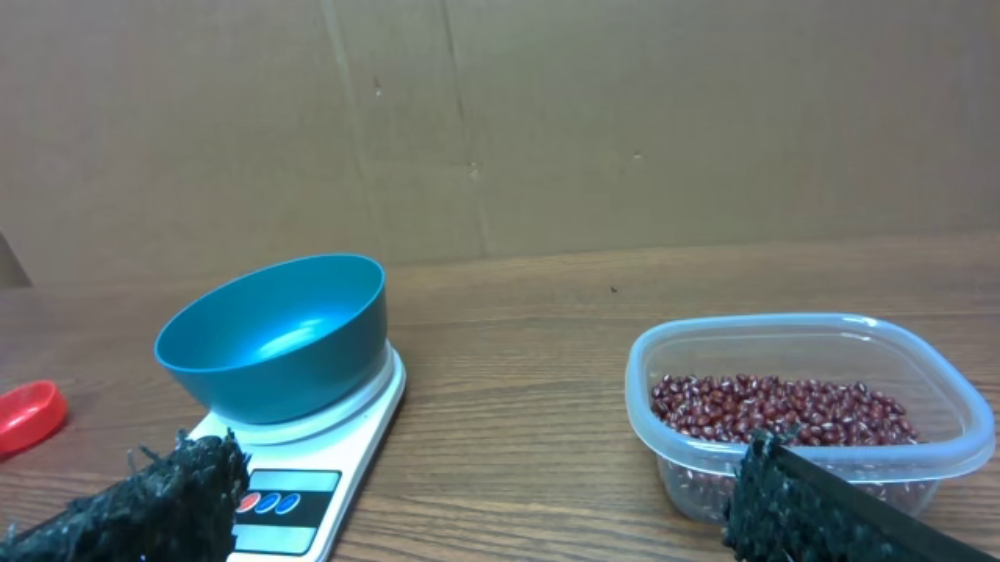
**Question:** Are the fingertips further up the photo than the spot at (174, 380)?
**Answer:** No.

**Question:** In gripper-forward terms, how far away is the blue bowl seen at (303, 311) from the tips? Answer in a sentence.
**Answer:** The blue bowl seen at (303, 311) lies ahead of the gripper tips, along the gripper axis, by 32.5 cm.

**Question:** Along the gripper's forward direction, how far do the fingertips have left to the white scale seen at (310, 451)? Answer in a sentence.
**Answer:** Looking down the gripper's axis, the fingertips are behind the white scale seen at (310, 451) by 19.1 cm.

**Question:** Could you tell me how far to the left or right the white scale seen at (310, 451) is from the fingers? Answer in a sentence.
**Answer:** The lateral offset of the white scale seen at (310, 451) from the gripper fingertips is 12.8 cm left.

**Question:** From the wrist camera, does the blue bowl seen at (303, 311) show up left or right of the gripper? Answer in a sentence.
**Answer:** For alignment with the blue bowl seen at (303, 311), the direction of travel is left.

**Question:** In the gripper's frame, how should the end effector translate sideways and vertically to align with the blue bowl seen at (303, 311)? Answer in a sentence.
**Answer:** Aligning the claw with the blue bowl seen at (303, 311) in the gripper's frame takes 17.4 cm left and 14.3 cm down.

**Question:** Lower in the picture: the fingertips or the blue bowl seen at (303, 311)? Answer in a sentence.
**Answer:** In the picture, the fingertips appear lower than the blue bowl seen at (303, 311).

